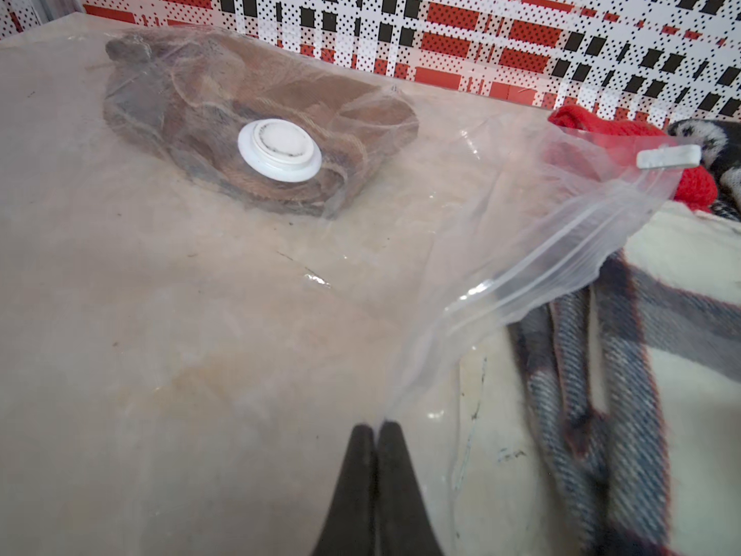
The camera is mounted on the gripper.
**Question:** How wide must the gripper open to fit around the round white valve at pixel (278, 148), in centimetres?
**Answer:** 5.9cm.

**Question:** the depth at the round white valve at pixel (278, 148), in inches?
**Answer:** 9.6in.

